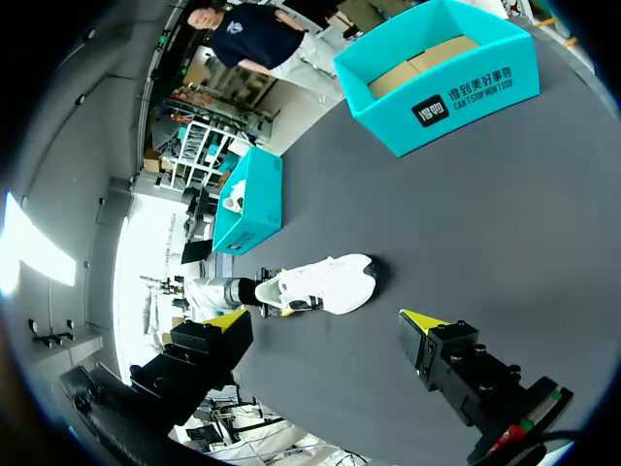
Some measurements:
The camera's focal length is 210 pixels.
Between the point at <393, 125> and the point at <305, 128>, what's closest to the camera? point at <393, 125>
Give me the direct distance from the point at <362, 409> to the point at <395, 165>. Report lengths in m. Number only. 0.512
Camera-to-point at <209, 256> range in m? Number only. 1.473
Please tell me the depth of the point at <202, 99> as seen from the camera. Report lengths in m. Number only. 2.230
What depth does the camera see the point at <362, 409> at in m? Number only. 0.313
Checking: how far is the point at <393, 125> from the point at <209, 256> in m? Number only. 1.631
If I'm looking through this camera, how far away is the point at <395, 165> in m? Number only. 0.372
